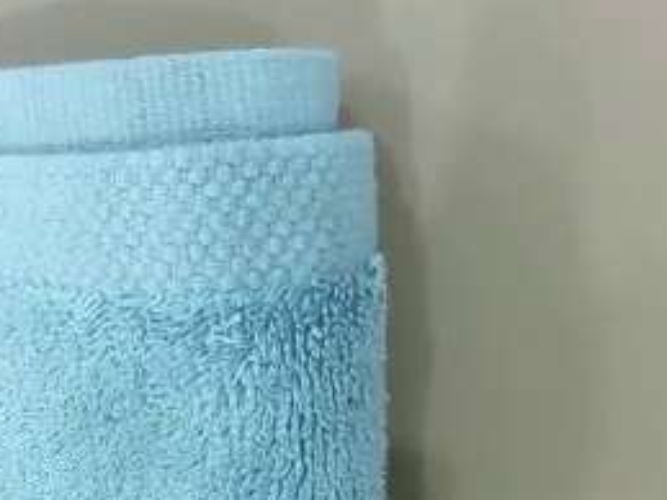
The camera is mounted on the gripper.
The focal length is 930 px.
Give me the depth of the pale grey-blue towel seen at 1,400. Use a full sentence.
From the viewpoint of this photo, the pale grey-blue towel seen at 1,400 is 139 millimeters away.

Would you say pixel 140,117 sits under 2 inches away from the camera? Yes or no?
No

